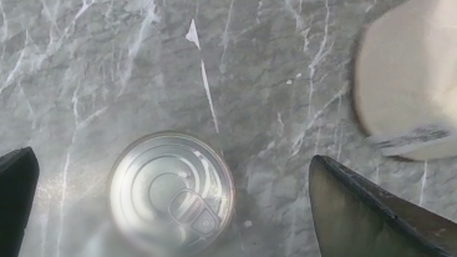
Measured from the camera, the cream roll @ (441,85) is 29.7 cm away.
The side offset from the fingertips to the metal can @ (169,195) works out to 0.7 cm to the left.
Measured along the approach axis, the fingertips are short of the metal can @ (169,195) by 5.9 cm.
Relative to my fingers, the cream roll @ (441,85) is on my right.
